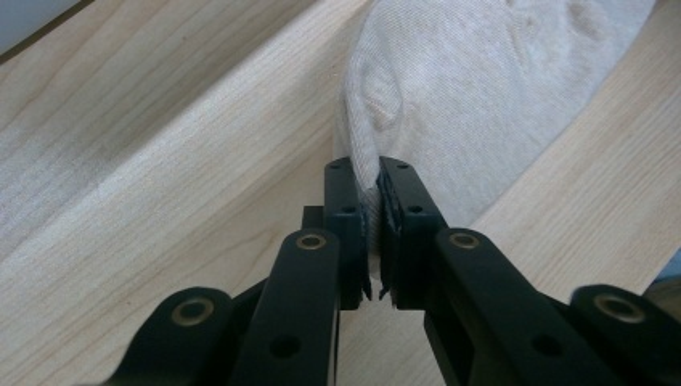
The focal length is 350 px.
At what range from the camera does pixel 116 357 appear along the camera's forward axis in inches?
4.34

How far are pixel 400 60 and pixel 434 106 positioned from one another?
1.9 centimetres

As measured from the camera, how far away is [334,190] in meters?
0.093

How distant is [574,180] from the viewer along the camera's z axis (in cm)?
14.3

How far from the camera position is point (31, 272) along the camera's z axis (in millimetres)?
107

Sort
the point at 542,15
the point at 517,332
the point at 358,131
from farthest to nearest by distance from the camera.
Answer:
the point at 542,15
the point at 358,131
the point at 517,332

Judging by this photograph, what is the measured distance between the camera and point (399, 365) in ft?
0.414

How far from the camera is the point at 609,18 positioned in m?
0.134

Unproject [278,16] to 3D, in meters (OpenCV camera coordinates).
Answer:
(-0.022, -0.063, 0.124)

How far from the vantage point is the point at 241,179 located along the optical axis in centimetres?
11.9

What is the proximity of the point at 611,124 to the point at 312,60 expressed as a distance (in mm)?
129

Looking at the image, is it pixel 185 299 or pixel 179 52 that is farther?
pixel 179 52

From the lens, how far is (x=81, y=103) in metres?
0.111

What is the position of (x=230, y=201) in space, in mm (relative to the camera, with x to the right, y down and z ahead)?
(-37, 3, 118)

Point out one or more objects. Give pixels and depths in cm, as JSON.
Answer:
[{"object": "sock", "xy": [482, 79], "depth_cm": 12.1}]

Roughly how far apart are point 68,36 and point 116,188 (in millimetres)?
51

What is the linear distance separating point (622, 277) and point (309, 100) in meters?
0.148

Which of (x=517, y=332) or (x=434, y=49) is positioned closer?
(x=517, y=332)
